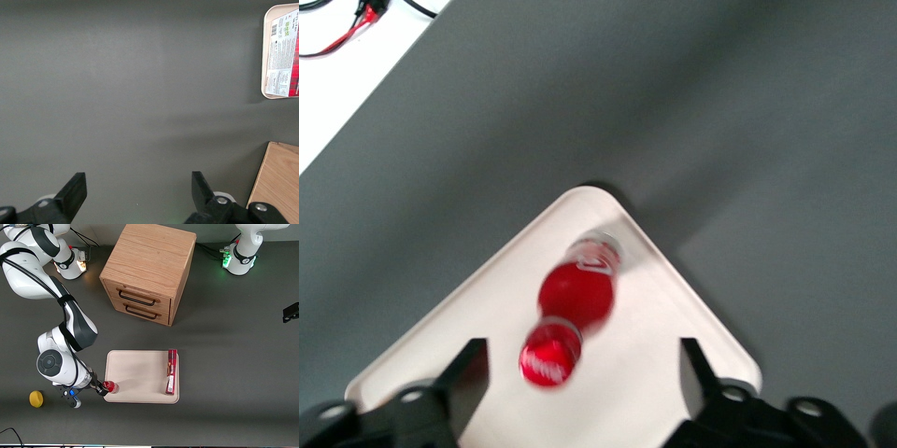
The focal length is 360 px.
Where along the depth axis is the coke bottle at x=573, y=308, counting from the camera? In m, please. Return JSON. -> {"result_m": 0.206}
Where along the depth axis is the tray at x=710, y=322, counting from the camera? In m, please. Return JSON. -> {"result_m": 0.343}
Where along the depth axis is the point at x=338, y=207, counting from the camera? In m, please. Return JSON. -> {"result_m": 0.358}
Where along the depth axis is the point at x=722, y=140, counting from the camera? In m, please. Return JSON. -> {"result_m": 0.319}
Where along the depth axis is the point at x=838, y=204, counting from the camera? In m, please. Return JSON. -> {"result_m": 0.319}
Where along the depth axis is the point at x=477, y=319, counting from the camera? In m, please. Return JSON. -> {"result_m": 0.362}
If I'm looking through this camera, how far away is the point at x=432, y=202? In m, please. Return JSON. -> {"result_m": 0.350}
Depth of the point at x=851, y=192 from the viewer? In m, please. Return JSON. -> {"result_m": 0.317}
